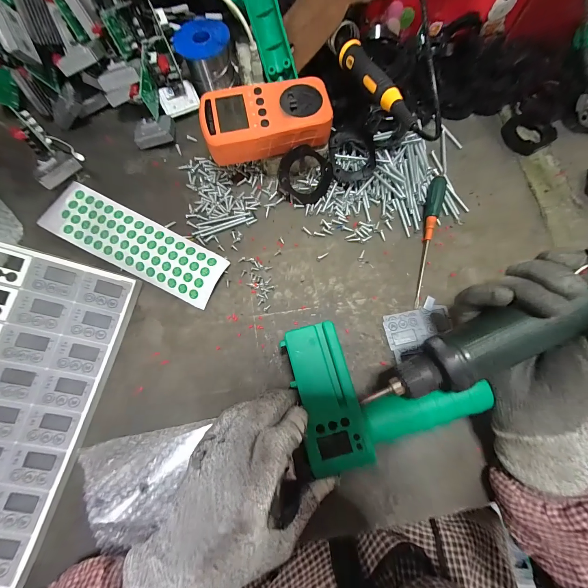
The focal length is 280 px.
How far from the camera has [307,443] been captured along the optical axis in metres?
0.213

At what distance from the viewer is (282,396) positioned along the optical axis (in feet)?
0.700

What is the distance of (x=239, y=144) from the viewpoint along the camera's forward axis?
272 mm

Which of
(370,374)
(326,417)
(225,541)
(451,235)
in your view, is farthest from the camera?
(451,235)

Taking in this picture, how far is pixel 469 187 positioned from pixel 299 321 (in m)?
0.253

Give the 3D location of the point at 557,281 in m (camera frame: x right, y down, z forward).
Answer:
(0.169, -0.008, 0.179)

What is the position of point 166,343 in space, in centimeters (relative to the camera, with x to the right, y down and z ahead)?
(-12.8, 5.0, 28.0)

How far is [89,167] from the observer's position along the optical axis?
12.86 inches

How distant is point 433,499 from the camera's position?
24.0cm

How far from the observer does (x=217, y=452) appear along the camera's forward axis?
0.646 ft

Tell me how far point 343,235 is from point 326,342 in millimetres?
134

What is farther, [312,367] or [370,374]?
[370,374]

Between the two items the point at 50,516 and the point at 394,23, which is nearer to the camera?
the point at 50,516

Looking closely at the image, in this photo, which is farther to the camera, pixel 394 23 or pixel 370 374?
pixel 394 23

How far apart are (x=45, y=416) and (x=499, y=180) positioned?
0.530 meters

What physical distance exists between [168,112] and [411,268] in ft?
1.132

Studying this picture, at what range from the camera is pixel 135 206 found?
30.9 centimetres

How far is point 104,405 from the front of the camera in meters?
0.265

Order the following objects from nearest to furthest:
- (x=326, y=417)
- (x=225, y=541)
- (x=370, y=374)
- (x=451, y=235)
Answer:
1. (x=225, y=541)
2. (x=326, y=417)
3. (x=370, y=374)
4. (x=451, y=235)

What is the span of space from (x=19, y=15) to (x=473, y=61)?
0.486 metres

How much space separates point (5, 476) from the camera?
0.237 metres

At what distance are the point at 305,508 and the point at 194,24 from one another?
19.18 inches

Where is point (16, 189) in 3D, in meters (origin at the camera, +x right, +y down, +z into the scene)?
(-0.340, -0.128, 0.342)
